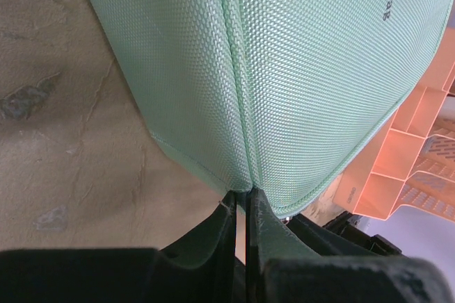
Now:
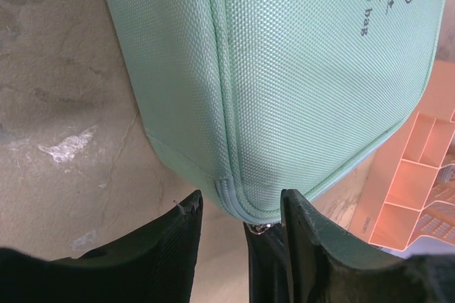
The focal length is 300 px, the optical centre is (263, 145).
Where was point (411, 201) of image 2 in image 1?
[396, 171]
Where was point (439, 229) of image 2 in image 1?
[417, 198]
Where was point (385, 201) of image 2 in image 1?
[372, 172]
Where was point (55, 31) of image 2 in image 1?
out of view
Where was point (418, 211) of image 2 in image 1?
[402, 181]
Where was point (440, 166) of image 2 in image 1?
[426, 136]
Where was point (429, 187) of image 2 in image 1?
[415, 157]
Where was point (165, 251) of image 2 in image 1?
on the gripper
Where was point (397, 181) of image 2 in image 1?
[384, 151]
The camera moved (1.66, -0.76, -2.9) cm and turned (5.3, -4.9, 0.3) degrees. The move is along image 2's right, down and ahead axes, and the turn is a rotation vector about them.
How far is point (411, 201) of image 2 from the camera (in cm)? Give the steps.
Same point in image 1: (396, 171)
Lens distortion: small
Without the rotation = (396, 171) rotated by (-5.3, 4.9, -0.3) degrees = (430, 200)
Shift in x = 430 - 411 = 19 px
Pixels from centre = 430 - 263 = 167 px
Depth = (focal length * move right - pixels from centre * move ahead) / shift = (300 * 1.66 - 167 * (-2.9)) / 19 = (498 - (-484.3)) / 19 = 982.3 / 19 = 51.7 cm
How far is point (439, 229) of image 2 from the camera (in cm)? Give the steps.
Same point in image 1: (417, 198)
Lens distortion: small
Without the rotation = (417, 198) rotated by (-5.3, 4.9, -0.3) degrees = (455, 230)
Shift in x = 455 - 439 = 16 px
Pixels from centre = 455 - 263 = 192 px
Depth = (focal length * move right - pixels from centre * move ahead) / shift = (300 * 1.66 - 192 * (-2.9)) / 16 = (498 - (-556.8)) / 16 = 1054.8 / 16 = 65.9 cm
